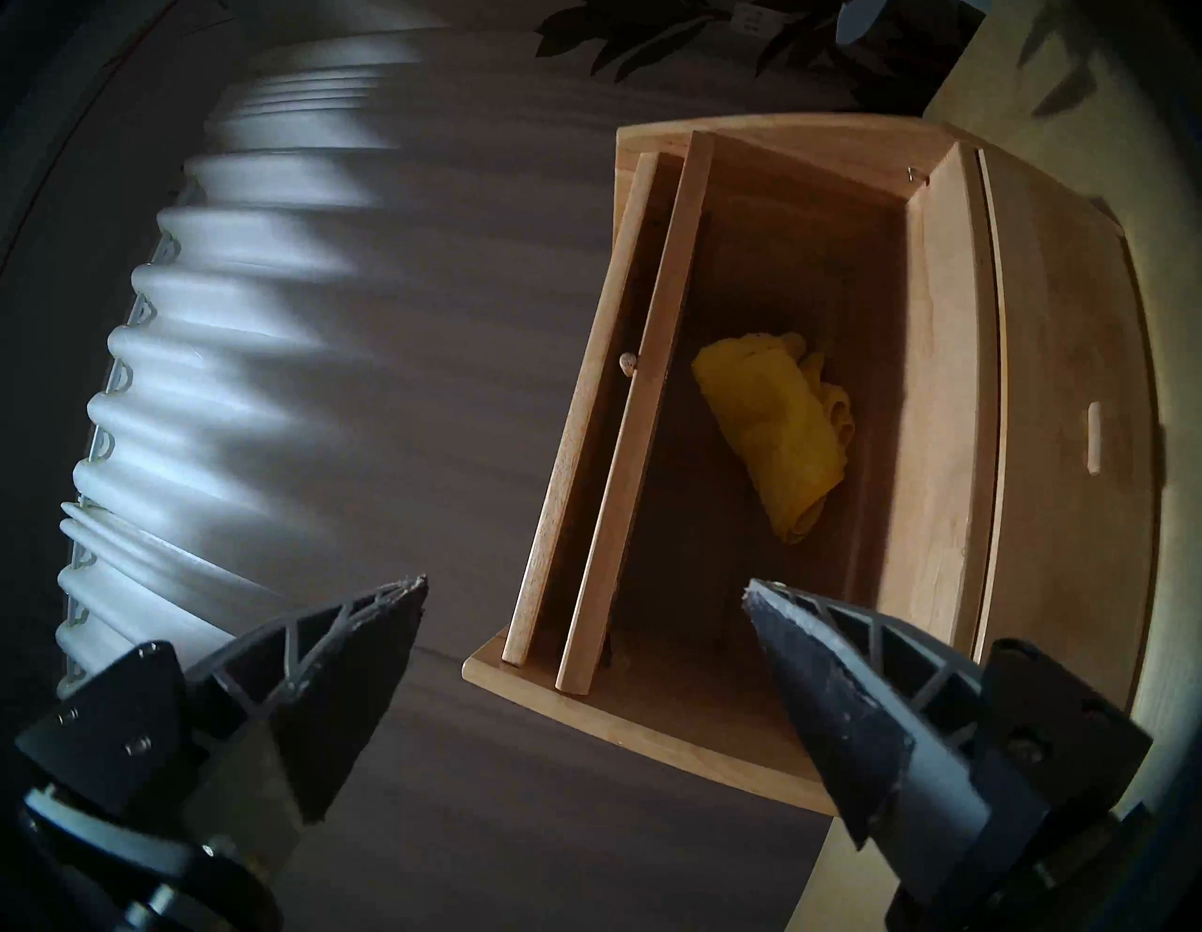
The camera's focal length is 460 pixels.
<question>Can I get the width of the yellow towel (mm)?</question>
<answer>roughly 97 millimeters</answer>
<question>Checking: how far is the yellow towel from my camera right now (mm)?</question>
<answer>roughly 340 millimeters</answer>
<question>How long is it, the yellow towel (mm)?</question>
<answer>roughly 142 millimeters</answer>
